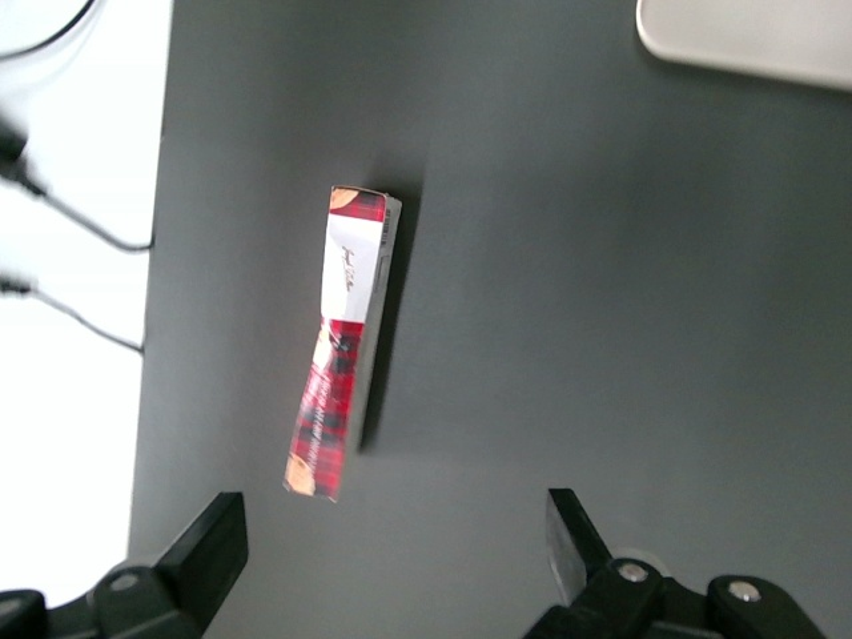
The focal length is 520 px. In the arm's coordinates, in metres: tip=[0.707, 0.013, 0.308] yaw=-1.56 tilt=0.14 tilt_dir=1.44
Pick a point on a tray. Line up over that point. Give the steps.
Tray: at (751, 39)
Spot straight below the gripper: (459, 337)
Offset right in the picture: about 0.217 m
Offset up in the picture: about 0.227 m
Picture right, in the arm's axes = (cos(yaw), sin(yaw)) = (cos(-1.56), sin(-1.56)) = (0.011, -1.000)
Picture up, in the arm's axes = (-sin(yaw), cos(yaw)) = (1.000, 0.011)
Move = offset right * picture right + offset up * picture up = 0.217 * (0.011, -1.000) + 0.227 * (1.000, 0.011) = (0.229, -0.215) m
New position = tip + move = (0.707, 0.013) + (0.229, -0.215) = (0.936, -0.202) m
Length of the move = sqrt(0.229^2 + (-0.215)^2) = 0.314 m
Lined up before the move (within 0.02 m)? 0.314 >= 0.02, so no
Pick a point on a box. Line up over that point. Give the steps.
Box: at (344, 344)
Spot straight below the gripper: (459, 337)
Offset right in the picture: about -0.076 m
Offset up in the picture: about 0.010 m
Picture right, in the arm's axes = (cos(yaw), sin(yaw)) = (cos(-1.56), sin(-1.56)) = (0.011, -1.000)
Picture up, in the arm's axes = (-sin(yaw), cos(yaw)) = (1.000, 0.011)
Move = offset right * picture right + offset up * picture up = -0.076 * (0.011, -1.000) + 0.010 * (1.000, 0.011) = (0.009, 0.076) m
New position = tip + move = (0.707, 0.013) + (0.009, 0.076) = (0.716, 0.089) m
Length of the move = sqrt(0.009^2 + 0.076^2) = 0.077 m
Lined up before the move (within 0.02 m)? 0.077 >= 0.02, so no
